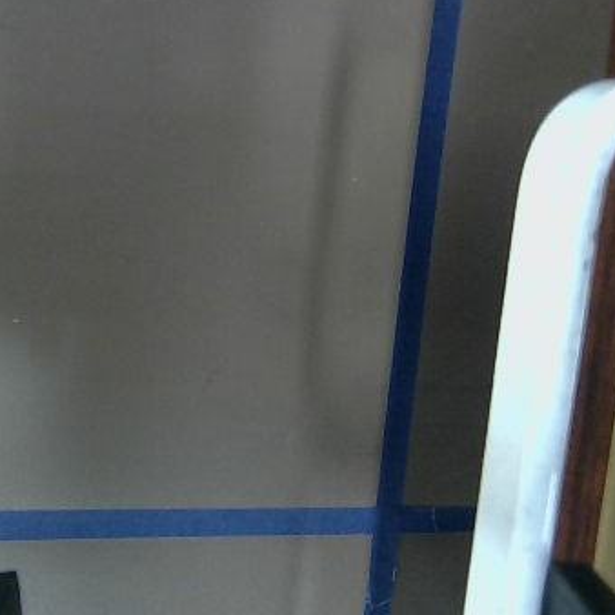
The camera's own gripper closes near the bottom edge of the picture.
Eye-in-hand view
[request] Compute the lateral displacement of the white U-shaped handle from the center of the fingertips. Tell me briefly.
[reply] Maybe 4.5 cm right.
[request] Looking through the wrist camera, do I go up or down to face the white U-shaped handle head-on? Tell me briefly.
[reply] In the picture, up.
